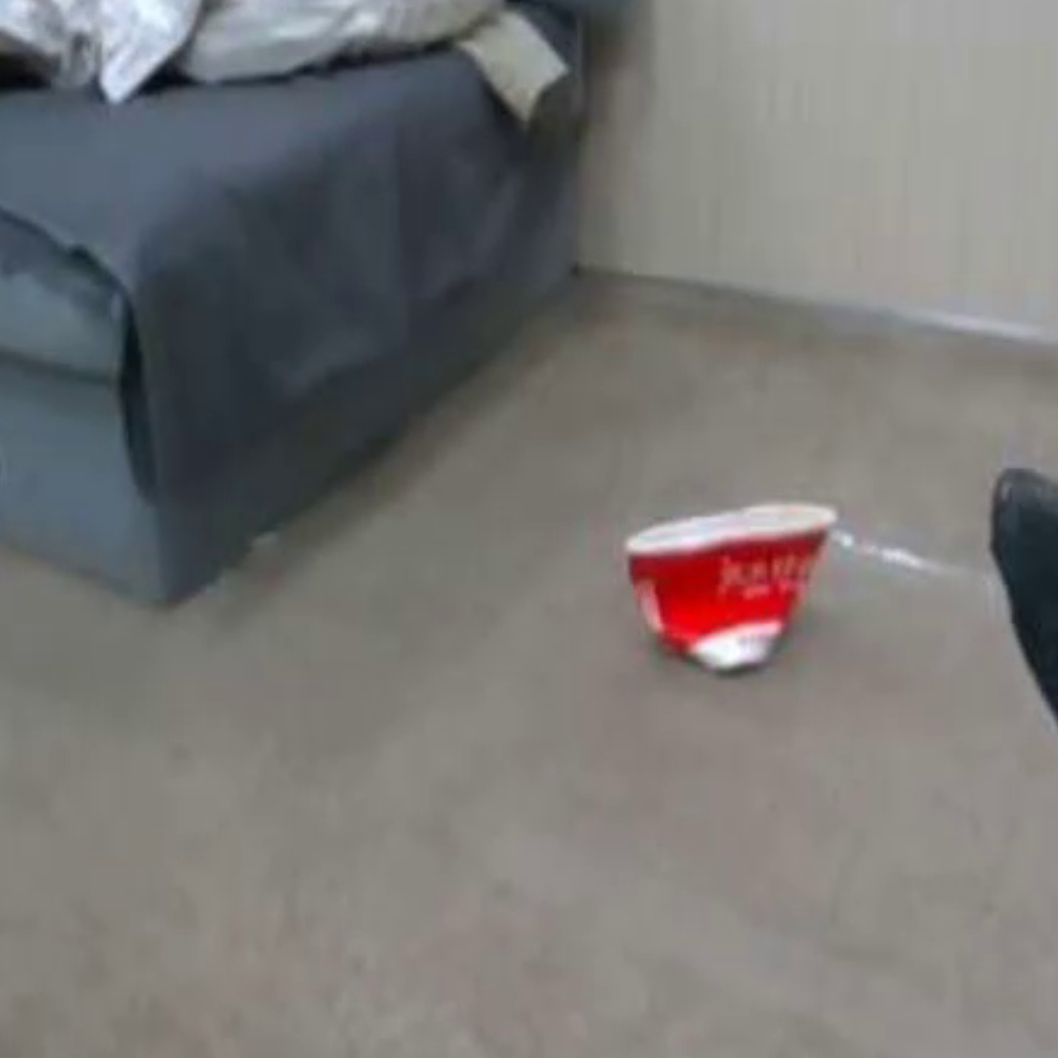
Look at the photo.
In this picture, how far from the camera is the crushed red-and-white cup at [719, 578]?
89.7 cm.
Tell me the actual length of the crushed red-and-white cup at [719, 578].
13.0 cm.
